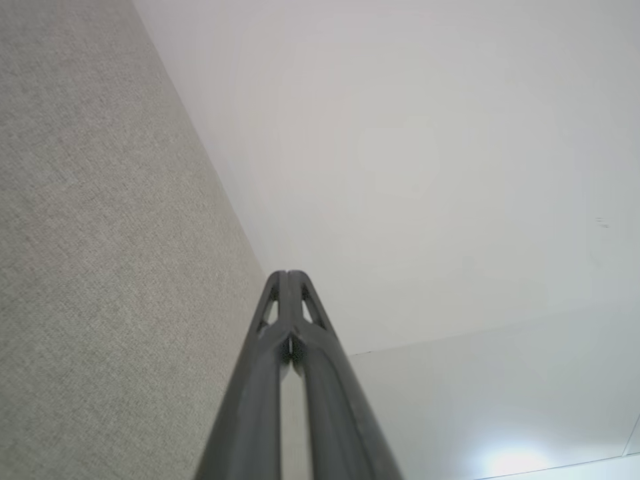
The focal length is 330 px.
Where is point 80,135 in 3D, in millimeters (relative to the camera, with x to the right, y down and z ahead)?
(-156, -68, 196)

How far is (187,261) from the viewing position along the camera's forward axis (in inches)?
11.06

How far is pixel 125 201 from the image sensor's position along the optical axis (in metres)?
0.223

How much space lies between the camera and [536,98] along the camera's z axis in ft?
1.618

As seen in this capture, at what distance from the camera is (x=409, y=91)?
0.516m

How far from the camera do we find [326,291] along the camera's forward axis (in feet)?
2.538

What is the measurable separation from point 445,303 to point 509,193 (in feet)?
0.959

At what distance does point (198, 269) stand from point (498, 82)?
48.6 centimetres

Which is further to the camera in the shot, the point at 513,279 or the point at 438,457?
the point at 438,457

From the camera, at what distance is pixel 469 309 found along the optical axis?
786mm

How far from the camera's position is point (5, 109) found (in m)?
0.150

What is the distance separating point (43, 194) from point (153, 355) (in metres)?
0.121

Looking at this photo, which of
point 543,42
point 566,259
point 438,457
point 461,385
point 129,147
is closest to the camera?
point 129,147

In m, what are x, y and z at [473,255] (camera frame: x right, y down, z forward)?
(0.308, 0.029, 0.693)

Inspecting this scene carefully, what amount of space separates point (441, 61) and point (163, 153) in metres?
0.412

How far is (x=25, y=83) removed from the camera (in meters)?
0.165

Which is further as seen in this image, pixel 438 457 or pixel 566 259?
pixel 438 457

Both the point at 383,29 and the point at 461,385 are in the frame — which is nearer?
the point at 383,29

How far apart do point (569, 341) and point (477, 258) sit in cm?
33.1

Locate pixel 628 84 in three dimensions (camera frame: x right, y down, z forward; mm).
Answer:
(436, -220, 475)

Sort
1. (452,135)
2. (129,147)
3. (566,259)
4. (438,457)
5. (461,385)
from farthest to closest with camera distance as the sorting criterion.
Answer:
(438,457) > (461,385) > (566,259) > (452,135) > (129,147)

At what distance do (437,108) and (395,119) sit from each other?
0.211 feet

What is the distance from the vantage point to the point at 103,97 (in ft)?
0.748
